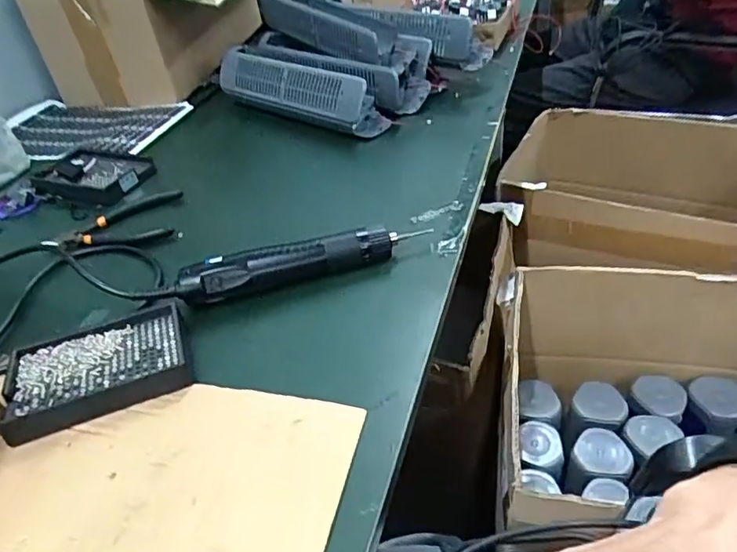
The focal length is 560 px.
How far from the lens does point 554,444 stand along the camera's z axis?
2.569 feet

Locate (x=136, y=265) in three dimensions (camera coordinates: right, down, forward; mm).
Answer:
(-240, -11, 578)

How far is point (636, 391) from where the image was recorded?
0.849 meters

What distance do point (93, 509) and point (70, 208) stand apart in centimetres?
43.0

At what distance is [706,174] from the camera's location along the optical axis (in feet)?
3.914

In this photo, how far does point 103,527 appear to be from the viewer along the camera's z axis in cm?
35.2

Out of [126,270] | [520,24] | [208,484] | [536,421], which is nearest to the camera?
[208,484]

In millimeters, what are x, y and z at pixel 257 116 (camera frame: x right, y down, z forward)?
(-169, -244, 852)

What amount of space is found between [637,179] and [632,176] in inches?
0.60

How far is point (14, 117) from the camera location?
3.129ft

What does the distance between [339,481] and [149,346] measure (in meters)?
0.205

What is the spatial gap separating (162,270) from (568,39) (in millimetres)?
1464

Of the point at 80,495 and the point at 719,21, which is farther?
the point at 719,21

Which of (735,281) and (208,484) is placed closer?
(208,484)

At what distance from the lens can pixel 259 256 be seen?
0.510 m

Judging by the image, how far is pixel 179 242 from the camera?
591 millimetres

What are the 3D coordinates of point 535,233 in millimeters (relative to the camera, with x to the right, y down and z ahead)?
(302, -77, 1008)

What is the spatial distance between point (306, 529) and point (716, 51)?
53.78 inches

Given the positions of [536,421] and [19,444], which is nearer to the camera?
[19,444]

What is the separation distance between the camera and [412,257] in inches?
20.90

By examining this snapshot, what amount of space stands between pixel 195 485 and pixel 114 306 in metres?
0.232

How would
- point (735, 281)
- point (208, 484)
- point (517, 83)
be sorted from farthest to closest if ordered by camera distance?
point (517, 83)
point (735, 281)
point (208, 484)

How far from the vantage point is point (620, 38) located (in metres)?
1.250
